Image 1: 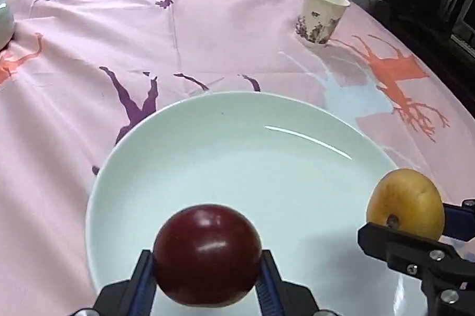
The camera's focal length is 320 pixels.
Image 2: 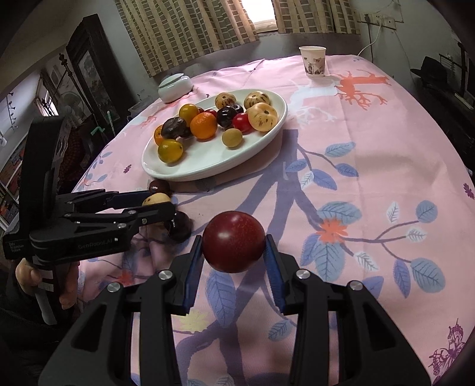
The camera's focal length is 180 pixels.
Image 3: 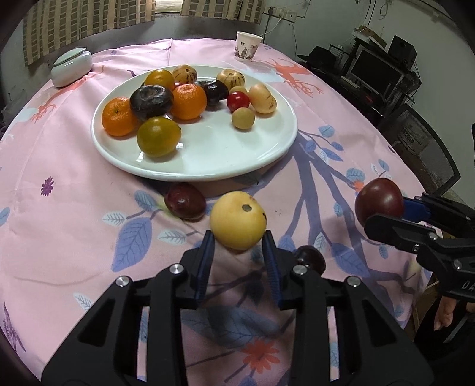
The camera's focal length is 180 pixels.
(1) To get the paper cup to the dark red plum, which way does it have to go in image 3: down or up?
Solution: down
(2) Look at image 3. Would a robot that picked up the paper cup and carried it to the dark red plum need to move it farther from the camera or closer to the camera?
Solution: closer
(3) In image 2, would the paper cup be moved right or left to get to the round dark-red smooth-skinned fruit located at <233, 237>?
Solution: left
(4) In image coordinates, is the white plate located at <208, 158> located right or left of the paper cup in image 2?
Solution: left
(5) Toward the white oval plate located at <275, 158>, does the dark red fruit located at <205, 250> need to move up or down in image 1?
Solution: up
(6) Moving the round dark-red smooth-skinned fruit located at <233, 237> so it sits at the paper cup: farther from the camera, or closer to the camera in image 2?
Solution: farther
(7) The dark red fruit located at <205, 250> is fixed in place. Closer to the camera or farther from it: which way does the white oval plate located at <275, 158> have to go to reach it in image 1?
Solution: closer
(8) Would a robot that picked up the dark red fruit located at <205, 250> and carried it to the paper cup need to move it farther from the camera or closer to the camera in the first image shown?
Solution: farther
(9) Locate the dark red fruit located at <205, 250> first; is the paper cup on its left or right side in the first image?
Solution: right
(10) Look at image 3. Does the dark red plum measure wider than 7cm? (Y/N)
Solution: N
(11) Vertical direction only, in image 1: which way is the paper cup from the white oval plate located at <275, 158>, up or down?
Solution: up
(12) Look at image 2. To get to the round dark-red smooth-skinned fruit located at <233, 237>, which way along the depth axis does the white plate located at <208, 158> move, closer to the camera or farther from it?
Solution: closer
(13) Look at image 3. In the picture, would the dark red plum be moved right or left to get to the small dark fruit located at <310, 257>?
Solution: right
